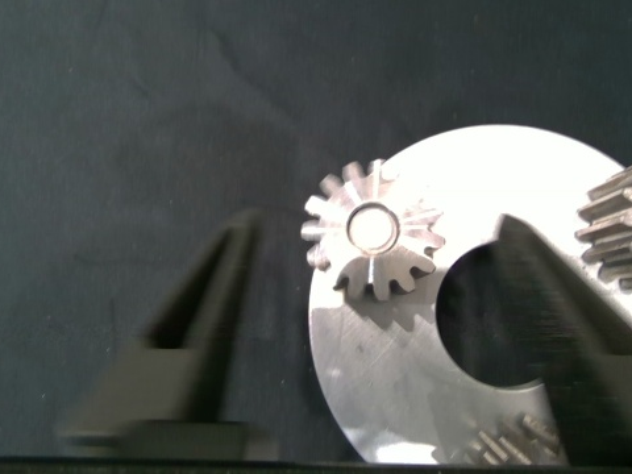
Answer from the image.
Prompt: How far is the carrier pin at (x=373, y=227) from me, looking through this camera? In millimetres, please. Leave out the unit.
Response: 119

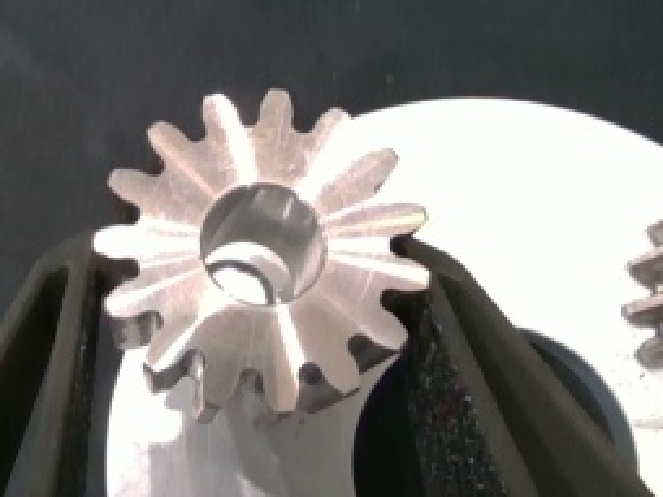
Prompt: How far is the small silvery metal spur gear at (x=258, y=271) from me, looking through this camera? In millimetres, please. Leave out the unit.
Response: 116

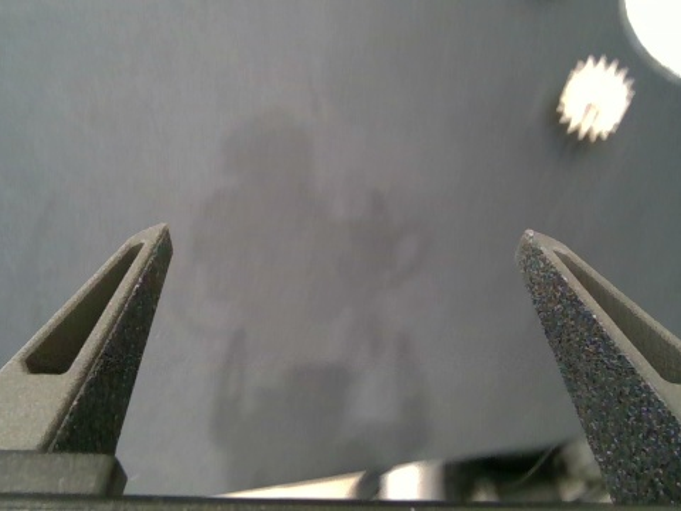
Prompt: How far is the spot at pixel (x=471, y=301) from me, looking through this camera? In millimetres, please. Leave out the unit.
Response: 308

